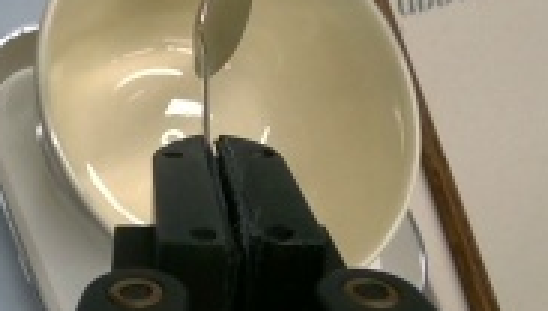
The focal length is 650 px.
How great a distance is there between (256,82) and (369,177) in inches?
2.36

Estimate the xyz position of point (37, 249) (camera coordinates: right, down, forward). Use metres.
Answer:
(-0.080, 0.032, 0.208)

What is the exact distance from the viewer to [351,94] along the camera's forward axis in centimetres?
23.4

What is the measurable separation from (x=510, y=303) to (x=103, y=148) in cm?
19.9

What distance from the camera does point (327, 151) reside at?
0.238 metres

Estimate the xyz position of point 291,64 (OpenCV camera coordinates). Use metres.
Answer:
(0.005, -0.033, 0.245)

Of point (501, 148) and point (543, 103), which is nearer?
point (501, 148)

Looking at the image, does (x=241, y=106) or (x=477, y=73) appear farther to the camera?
(x=477, y=73)

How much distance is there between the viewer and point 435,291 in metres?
0.291

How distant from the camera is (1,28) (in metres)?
0.224

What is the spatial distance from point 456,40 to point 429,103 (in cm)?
4.1

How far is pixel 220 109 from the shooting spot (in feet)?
0.813

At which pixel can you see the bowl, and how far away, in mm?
(321,79), 241 mm

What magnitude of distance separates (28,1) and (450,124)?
0.198 meters

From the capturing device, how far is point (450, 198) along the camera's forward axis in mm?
303

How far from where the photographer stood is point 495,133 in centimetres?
33.7

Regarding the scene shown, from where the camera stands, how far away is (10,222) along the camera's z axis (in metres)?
0.197

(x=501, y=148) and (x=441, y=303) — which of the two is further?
(x=501, y=148)
